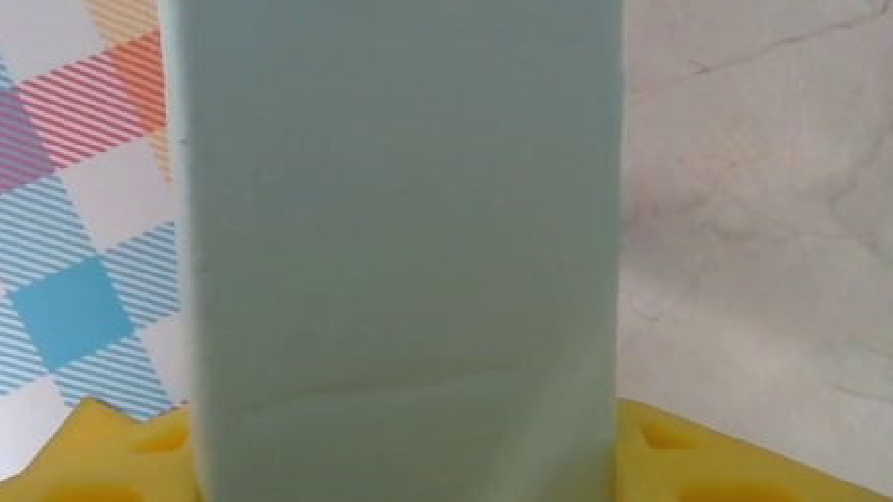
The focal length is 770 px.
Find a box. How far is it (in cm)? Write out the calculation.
Location: (401, 170)
Endpoints: (180, 241), (618, 241)
Apparent size = 618 − 180 = 438 px
True size ≈ 4.1 cm
Depth = focal length × true size / apparent size = 770 × 4.1 / 438 = 7.2 cm
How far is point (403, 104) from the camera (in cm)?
6.8
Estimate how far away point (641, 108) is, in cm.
25.0
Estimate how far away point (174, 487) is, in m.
0.071
